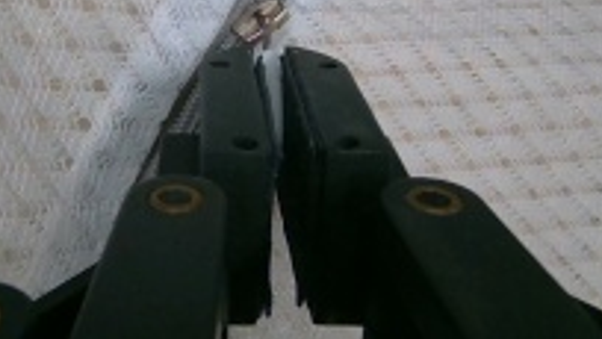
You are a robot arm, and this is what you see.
**What's the depth of the small metal zipper slider at x=261, y=25 in this frame?
(A) 11.4 cm
(B) 3.0 cm
(C) 5.9 cm**
(A) 11.4 cm

**What's the depth of point x=585, y=166 in this frame?
(A) 14.1 cm
(B) 9.1 cm
(C) 21.6 cm**
(A) 14.1 cm

**What's the depth of point x=455, y=145 in this frame?
(A) 13.3 cm
(B) 23.8 cm**
(A) 13.3 cm

**What's the depth of point x=131, y=33 in this frame?
(A) 11.5 cm
(B) 43.9 cm
(C) 22.5 cm**
(A) 11.5 cm

